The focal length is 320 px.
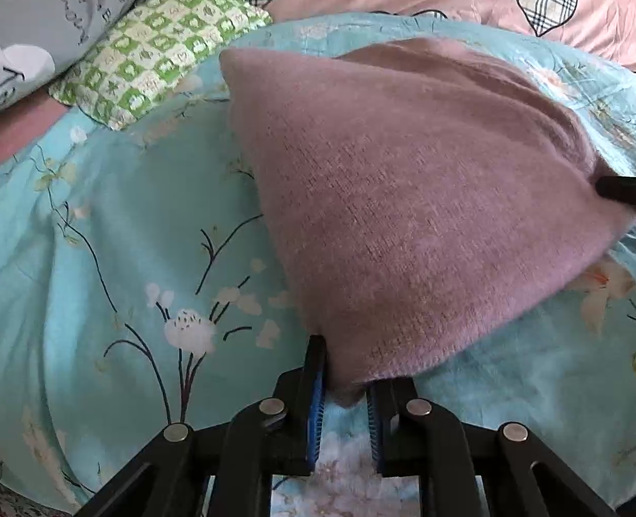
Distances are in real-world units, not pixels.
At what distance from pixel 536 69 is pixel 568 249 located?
0.457 m

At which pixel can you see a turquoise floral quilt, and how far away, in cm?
(94, 248), 17.9 cm

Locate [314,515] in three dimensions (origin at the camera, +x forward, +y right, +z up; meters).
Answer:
(0.096, -0.004, -0.103)

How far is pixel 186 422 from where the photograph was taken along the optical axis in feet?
0.357

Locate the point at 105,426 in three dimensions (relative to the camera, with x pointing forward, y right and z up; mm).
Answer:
(106, -100, -76)

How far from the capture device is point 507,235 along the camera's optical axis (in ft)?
0.345

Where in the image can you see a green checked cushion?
(156, 42)

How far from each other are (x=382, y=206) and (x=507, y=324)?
7.7 centimetres

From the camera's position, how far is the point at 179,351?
0.411ft

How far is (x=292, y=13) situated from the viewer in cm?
47.3

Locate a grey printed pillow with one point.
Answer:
[33, 6]

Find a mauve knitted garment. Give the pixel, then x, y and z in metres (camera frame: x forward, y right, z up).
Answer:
(413, 197), at (0.111, 0.035, 0.023)

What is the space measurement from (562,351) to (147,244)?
0.746 feet

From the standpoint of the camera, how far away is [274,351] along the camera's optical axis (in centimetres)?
12.8

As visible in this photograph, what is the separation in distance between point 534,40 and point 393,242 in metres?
0.655

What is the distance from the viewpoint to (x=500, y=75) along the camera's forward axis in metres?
0.187

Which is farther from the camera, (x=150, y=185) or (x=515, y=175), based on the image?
(x=150, y=185)

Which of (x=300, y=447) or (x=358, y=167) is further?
(x=358, y=167)

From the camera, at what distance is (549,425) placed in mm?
91

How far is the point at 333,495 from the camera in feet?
0.322
